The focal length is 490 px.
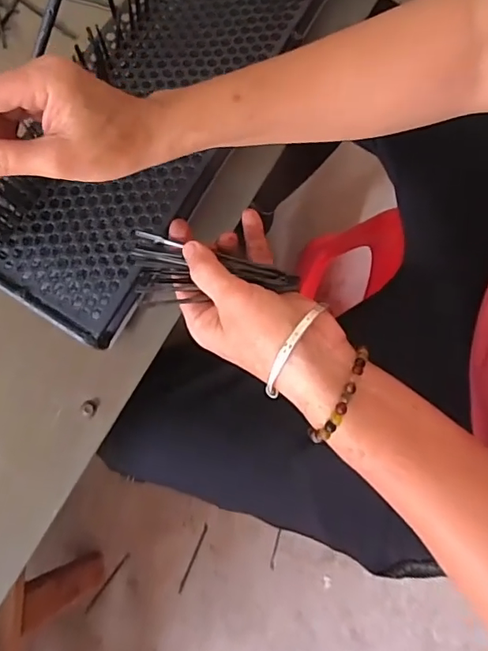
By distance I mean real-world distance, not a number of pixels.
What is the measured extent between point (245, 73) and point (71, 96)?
0.114m

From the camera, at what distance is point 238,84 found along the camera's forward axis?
0.925 ft

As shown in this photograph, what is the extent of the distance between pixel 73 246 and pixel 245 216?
13.3cm

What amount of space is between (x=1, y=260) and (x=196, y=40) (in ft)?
0.801

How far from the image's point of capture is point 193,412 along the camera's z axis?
508mm

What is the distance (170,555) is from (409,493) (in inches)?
29.49

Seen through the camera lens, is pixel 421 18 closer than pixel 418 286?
Yes

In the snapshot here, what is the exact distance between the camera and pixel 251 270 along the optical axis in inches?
13.25

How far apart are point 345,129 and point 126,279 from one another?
0.188 metres

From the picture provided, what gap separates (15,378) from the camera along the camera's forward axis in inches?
17.08

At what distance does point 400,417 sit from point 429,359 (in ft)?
0.583

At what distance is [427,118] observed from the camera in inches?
13.22

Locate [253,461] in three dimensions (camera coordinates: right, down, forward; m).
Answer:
(0.003, 0.115, 0.502)

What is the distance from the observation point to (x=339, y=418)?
0.297m

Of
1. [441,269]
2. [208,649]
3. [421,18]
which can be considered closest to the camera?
[421,18]

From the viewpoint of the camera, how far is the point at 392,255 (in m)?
0.655

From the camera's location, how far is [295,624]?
98.0 centimetres

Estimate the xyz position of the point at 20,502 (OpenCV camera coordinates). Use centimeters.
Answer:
(-18.6, 13.9, 42.7)

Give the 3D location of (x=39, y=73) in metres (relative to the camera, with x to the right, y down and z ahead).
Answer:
(-0.107, -0.132, 0.225)

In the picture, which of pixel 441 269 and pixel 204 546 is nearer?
pixel 441 269

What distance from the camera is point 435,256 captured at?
1.585ft

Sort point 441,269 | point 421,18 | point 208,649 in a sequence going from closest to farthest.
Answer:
point 421,18 < point 441,269 < point 208,649
